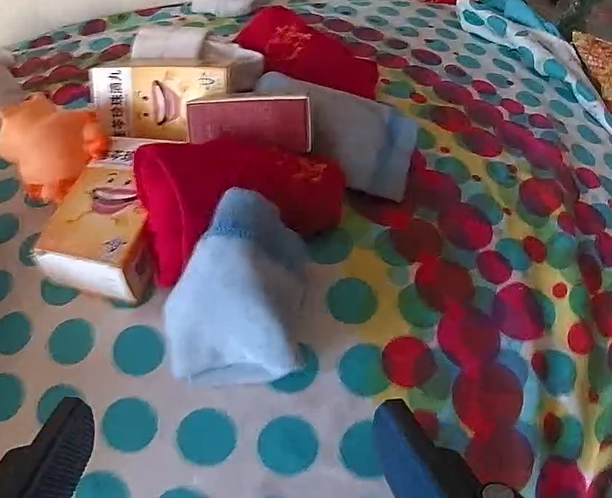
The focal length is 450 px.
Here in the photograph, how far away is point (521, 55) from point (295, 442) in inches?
15.83

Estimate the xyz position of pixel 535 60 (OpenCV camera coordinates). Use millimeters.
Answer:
(221, -177, 355)

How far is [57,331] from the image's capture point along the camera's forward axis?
188 millimetres

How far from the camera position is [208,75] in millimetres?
230

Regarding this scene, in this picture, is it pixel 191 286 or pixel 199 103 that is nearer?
pixel 191 286

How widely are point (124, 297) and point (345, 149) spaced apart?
138 mm

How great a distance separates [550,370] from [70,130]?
0.277 metres

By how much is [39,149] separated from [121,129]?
56 millimetres

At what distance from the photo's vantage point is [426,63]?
1.164 feet

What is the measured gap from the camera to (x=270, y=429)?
0.559 ft

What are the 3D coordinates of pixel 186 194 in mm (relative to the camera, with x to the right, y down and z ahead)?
(-47, -22, 172)

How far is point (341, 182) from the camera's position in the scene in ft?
0.745

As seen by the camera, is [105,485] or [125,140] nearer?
[105,485]

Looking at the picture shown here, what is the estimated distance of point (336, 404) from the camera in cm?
17.9

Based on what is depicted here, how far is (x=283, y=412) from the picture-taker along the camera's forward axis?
17.5cm

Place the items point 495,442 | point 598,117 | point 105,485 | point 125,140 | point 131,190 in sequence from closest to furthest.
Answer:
point 105,485 < point 495,442 < point 131,190 < point 125,140 < point 598,117

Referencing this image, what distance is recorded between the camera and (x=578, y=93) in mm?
336

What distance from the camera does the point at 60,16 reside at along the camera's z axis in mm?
379

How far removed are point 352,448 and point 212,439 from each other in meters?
0.057

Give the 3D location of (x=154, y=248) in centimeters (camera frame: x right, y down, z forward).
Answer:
(-6.9, -0.1, 19.7)

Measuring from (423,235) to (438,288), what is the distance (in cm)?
3.4

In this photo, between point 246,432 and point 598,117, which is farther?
point 598,117

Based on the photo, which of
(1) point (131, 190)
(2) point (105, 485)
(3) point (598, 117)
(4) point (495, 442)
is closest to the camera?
(2) point (105, 485)
